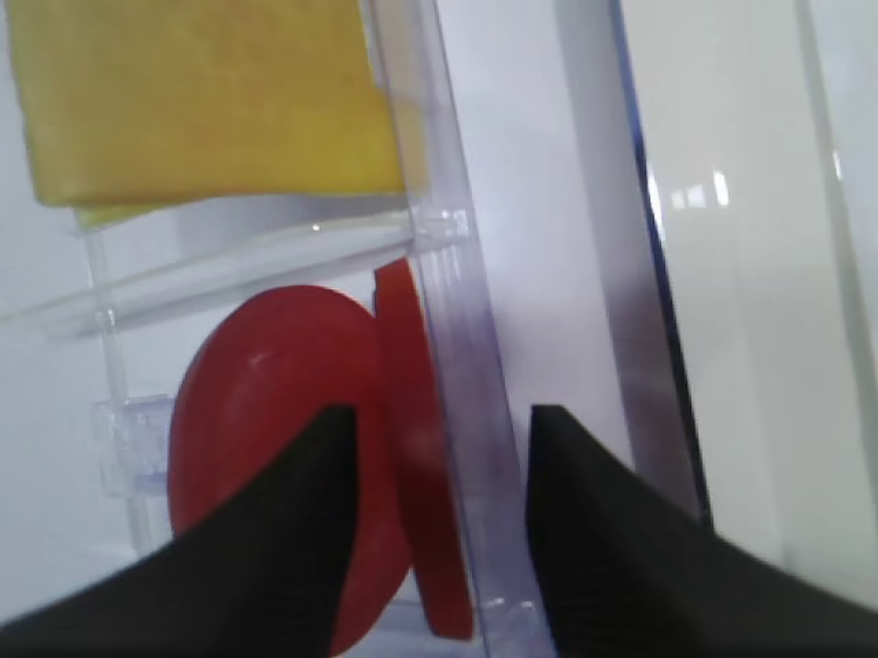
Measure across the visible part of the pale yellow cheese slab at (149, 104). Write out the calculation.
Actual size ~ 8.0 cm
Edges: (21, 104), (387, 104)
Apparent size = 387 - 21 = 366 px
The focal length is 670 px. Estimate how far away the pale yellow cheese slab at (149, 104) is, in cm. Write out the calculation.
Depth = focal length * actual size / apparent size = 670 * 8.0 / 366 = 14.6 cm
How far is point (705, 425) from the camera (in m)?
0.16
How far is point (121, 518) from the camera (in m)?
0.28
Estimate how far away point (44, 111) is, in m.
0.14
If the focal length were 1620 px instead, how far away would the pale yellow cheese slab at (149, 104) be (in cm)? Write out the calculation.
Depth = focal length * actual size / apparent size = 1620 * 8.0 / 366 = 35.4 cm
